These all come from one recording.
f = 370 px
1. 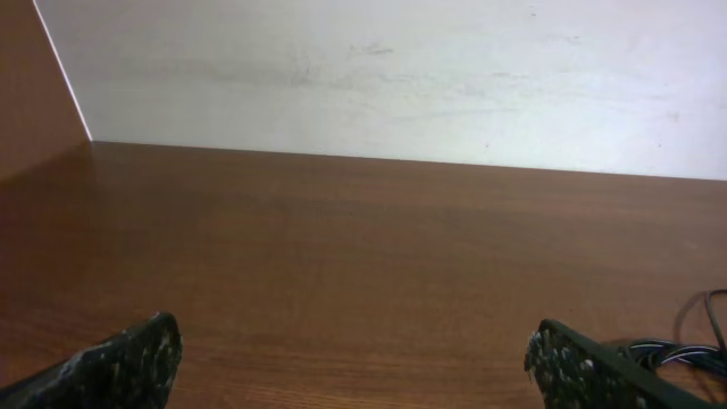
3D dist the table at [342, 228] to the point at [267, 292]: 5.1 inches
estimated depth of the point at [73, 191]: 19.7 inches
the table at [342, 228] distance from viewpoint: 17.4 inches
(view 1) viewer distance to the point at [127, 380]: 2.9 inches
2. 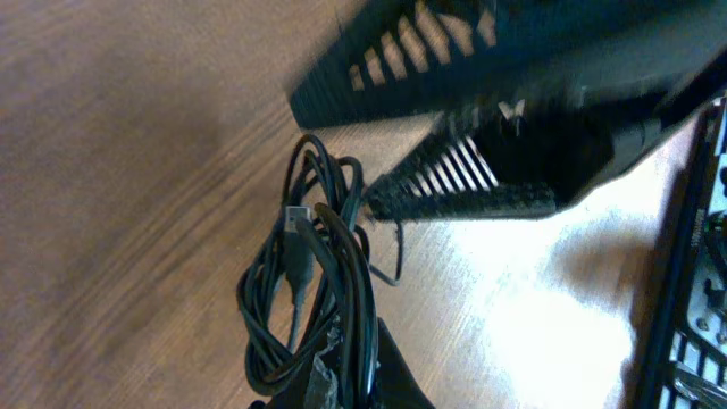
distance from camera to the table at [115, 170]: 8.9 inches
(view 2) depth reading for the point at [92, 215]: 8.5 inches
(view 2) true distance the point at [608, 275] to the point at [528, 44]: 12.7 inches
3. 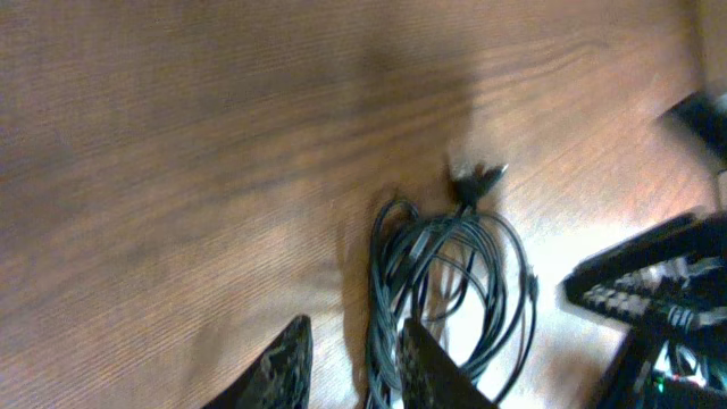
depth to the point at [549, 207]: 12.2 inches
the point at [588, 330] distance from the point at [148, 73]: 15.9 inches
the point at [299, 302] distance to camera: 6.8 inches
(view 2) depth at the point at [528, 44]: 2.6 inches
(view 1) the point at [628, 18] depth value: 19.4 inches
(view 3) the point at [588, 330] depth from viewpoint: 13.9 inches
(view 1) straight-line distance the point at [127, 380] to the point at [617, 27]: 25.3 inches
